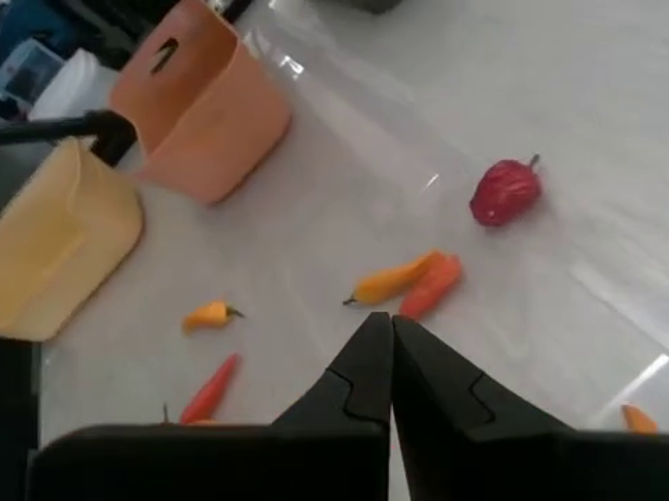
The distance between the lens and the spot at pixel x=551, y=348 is 19.7 cm.
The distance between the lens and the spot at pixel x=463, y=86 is 29.3 cm.
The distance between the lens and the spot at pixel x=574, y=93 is 24.2 cm.
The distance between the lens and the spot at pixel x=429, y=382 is 7.1 cm.
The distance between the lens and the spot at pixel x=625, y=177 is 20.8 cm.
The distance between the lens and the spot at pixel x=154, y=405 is 34.5 cm.
